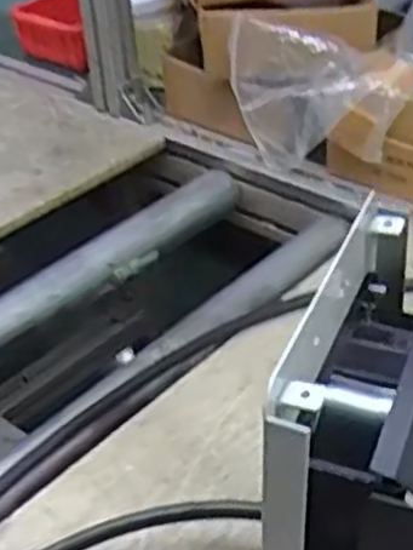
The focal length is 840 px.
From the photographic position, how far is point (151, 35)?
100.1 cm

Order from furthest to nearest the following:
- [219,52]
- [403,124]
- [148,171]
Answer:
[148,171] > [219,52] > [403,124]

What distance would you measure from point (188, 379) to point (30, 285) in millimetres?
199

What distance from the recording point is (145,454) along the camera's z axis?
55.4 centimetres

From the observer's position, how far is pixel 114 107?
96.8cm

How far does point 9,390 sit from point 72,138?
309 mm

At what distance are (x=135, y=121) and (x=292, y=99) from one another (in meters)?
0.228

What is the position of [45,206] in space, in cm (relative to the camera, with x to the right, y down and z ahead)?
(-15.7, -6.6, 84.1)

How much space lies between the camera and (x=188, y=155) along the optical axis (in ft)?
3.094

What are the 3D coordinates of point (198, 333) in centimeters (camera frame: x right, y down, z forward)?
(-0.6, 4.5, 64.3)

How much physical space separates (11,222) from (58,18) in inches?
17.24

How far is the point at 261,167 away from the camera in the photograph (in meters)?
0.879

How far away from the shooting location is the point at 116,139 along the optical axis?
3.079 ft

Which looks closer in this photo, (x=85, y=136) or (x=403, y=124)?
(x=403, y=124)

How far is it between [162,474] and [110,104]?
20.99 inches

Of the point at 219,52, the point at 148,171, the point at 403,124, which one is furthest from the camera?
the point at 148,171

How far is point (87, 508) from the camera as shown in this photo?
0.525 metres

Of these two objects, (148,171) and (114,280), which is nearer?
(114,280)

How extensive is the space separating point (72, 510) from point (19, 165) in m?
0.460

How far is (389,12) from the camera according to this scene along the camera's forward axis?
2.865 ft

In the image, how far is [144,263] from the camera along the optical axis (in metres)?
0.811

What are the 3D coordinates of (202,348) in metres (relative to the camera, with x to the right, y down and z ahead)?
(-0.002, 0.055, 0.629)
